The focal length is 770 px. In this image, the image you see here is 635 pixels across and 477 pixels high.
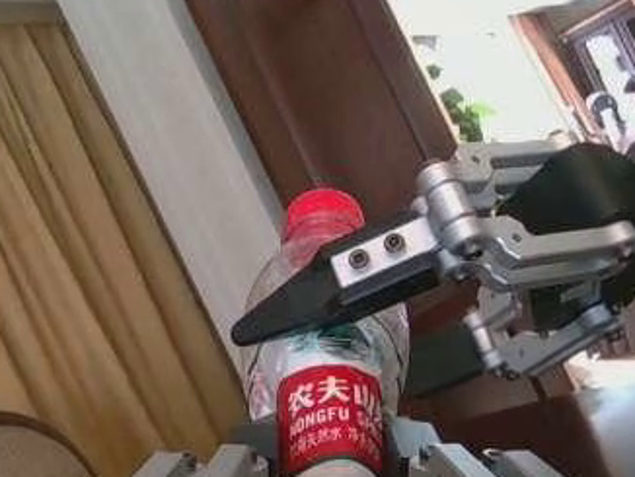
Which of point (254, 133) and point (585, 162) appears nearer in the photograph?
point (585, 162)

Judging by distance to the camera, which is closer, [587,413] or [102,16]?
[587,413]

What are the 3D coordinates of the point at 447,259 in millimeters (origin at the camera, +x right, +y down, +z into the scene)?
(34, 6, 203)

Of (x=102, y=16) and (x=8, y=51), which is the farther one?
(x=8, y=51)

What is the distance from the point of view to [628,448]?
0.63 m

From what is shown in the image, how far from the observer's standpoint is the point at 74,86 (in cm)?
302.4

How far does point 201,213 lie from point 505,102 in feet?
3.59

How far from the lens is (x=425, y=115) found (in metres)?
2.70

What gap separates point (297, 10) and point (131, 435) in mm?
1513

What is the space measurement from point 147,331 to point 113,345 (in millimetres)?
179

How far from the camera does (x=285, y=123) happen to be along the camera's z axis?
2.29 m

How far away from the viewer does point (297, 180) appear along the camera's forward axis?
2236mm

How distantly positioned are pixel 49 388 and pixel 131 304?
0.49 metres

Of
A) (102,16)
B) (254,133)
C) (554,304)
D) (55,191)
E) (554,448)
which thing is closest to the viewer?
(554,304)

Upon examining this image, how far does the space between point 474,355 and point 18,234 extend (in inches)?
101.67

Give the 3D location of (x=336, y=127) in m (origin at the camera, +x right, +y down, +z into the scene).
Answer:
(0.056, -0.344, 2.407)

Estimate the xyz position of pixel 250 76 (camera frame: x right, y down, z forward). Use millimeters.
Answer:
(-198, -473, 2262)

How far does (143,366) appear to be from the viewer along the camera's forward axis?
2.79 m

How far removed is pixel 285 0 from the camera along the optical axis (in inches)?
96.39

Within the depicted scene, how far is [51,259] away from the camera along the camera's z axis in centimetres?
261.8

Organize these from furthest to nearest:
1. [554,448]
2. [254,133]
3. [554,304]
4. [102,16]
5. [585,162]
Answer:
[102,16], [254,133], [554,448], [554,304], [585,162]

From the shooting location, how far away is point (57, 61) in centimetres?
301.1

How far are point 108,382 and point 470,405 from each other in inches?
47.80
